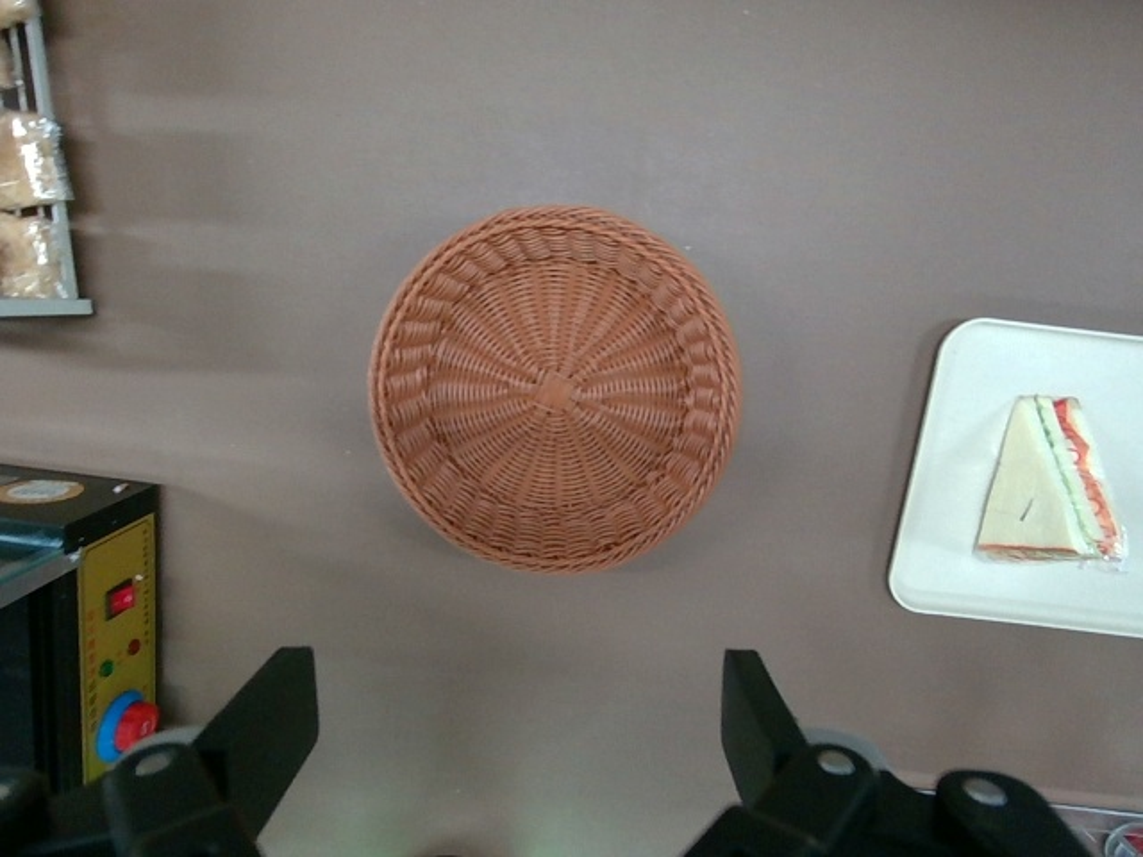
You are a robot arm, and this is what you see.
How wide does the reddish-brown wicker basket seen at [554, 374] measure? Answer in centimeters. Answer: Approximately 29 cm
